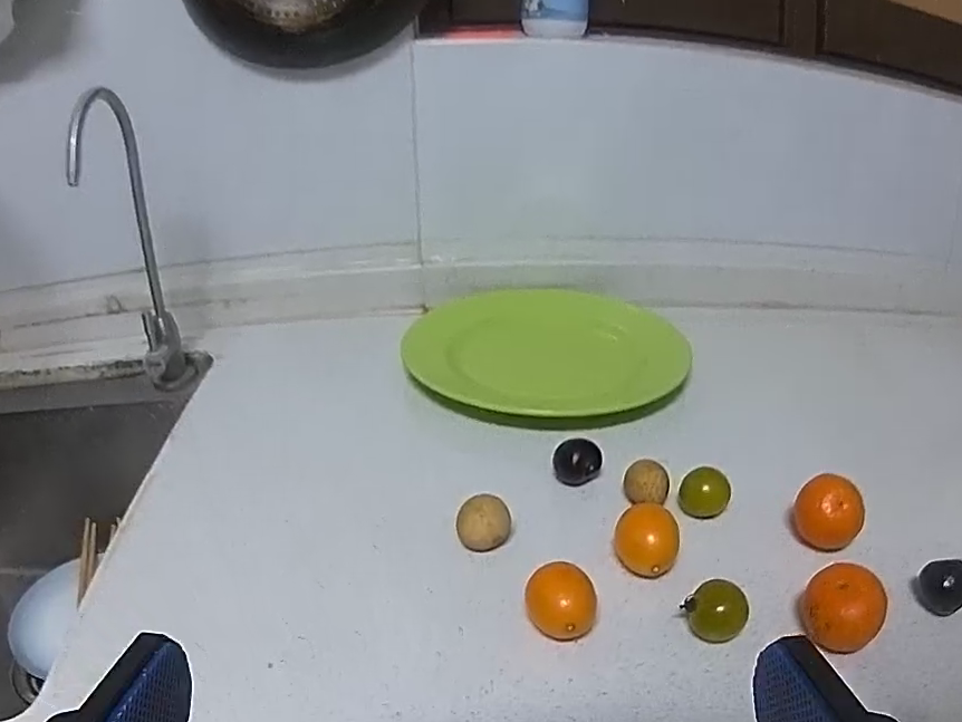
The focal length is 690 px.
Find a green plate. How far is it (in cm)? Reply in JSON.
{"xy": [526, 349], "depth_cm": 53.1}
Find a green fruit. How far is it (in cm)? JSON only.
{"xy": [705, 490], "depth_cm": 35.3}
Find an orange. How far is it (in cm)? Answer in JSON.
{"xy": [843, 602], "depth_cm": 26.3}
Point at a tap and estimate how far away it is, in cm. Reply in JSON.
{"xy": [166, 365], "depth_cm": 53.5}
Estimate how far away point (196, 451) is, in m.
0.431
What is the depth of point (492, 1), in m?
0.535
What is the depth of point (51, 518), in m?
0.579
